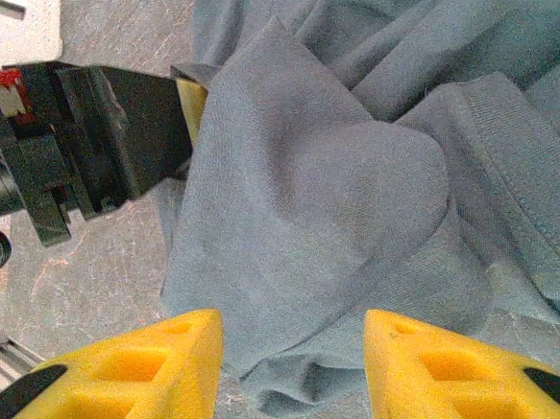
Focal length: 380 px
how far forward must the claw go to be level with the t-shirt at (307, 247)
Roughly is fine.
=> Still 0.03 metres.
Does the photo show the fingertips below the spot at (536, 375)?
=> No.
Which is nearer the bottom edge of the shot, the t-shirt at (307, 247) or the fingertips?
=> The fingertips are closer to the bottom edge than the t-shirt at (307, 247).
